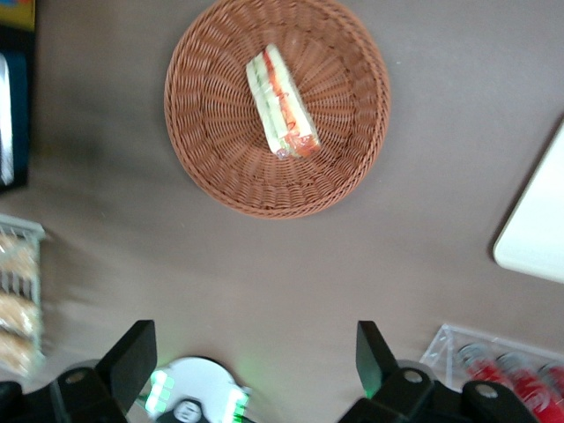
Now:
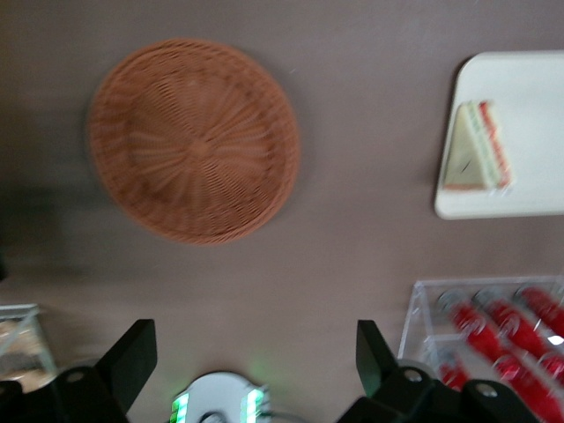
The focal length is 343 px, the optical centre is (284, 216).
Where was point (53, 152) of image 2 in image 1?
[123, 70]
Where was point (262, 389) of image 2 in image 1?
[243, 391]
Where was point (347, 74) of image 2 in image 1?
[453, 83]
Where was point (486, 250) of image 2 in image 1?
[527, 313]
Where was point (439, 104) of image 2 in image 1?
[534, 143]
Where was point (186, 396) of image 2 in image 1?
[166, 372]
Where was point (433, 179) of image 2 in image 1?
[500, 219]
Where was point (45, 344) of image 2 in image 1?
[39, 272]
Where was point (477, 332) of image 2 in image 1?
hidden
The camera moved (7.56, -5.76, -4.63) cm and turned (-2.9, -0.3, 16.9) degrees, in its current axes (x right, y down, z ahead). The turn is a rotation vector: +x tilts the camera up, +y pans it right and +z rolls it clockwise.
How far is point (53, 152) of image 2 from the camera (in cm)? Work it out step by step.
Match in image 1: (123, 70)
Lens distortion: small
With the camera's turn undone = (123, 70) rotated by (2.9, 0.3, -16.9) degrees = (83, 104)
Parallax in y = 104 - 152 = -48 px
Pixels from centre = 104 - 216 = -112 px
Depth = (focal length * move down - pixels from centre * move ahead) / parallax = (343 * (-5.76) - (-112) * (-4.63)) / (-48) = (-1975.68 - 518.56) / (-48) = -2494.24 / (-48) = 52.0 cm
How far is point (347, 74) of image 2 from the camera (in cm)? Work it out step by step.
Match in image 1: (453, 83)
Lens distortion: small
With the camera's turn undone = (453, 83) rotated by (2.9, 0.3, -16.9) degrees = (410, 17)
Parallax in x = 410 - 347 = 63 px
Pixels from centre = 410 - 284 = 126 px
Depth = (focal length * move right - pixels from centre * move ahead) / parallax = (343 * 7.56 - 126 * (-4.63)) / 63 = (2593.08 - (-583.38)) / 63 = 3176.46 / 63 = 50.4 cm
